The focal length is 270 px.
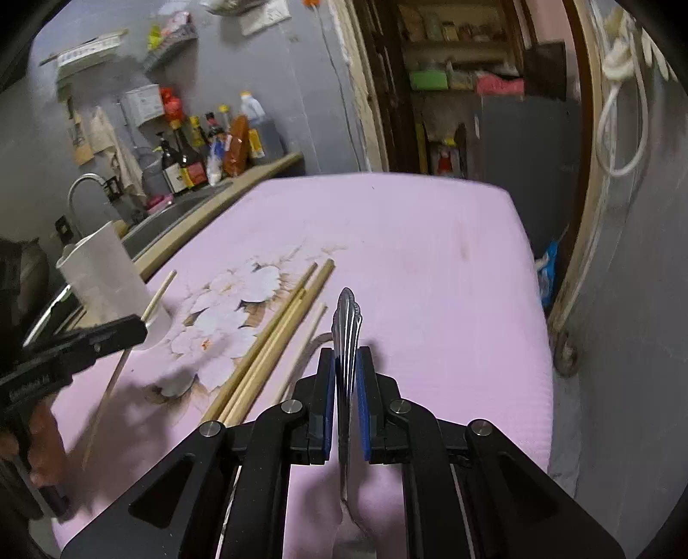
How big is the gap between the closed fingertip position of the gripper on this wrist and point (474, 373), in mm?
82

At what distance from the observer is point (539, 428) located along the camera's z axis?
9.9cm

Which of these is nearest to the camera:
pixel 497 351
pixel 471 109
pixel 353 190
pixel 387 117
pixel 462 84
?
pixel 497 351

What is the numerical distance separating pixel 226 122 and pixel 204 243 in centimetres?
66.3

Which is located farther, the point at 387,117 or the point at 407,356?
the point at 387,117

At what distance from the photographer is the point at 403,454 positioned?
66 mm

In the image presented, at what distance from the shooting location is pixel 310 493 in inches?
4.22

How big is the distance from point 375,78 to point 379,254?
0.699m

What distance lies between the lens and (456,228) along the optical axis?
0.854 ft

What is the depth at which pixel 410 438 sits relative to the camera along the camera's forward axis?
0.211ft

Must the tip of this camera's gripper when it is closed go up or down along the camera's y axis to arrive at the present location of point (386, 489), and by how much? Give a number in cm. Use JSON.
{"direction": "down", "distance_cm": 6.5}

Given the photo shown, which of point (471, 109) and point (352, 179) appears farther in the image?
point (471, 109)

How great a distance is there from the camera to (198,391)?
0.172 m

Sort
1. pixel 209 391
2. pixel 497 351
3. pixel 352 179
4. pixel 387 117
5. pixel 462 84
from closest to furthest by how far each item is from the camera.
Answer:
pixel 497 351
pixel 209 391
pixel 352 179
pixel 387 117
pixel 462 84

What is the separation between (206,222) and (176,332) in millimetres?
343

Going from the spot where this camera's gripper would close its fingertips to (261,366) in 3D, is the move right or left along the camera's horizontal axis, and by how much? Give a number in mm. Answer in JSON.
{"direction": "left", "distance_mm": 59}

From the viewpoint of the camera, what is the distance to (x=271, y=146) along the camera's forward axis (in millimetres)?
710

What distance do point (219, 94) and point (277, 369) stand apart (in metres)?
0.983

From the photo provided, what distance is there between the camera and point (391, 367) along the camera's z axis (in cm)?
16.0

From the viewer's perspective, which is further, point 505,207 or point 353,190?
point 353,190

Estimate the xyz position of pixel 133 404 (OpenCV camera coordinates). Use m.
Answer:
(-0.186, 0.106, 0.165)

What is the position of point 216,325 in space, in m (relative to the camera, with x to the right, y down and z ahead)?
(-0.114, 0.035, 0.222)

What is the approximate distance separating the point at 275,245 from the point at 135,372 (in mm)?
216

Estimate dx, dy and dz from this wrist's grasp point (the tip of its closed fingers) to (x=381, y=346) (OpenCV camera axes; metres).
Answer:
(0.026, 0.003, 0.044)

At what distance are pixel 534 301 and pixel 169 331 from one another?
1.129 feet

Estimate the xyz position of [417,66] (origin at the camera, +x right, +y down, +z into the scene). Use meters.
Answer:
(0.513, -1.484, 1.256)

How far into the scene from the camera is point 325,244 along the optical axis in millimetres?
283
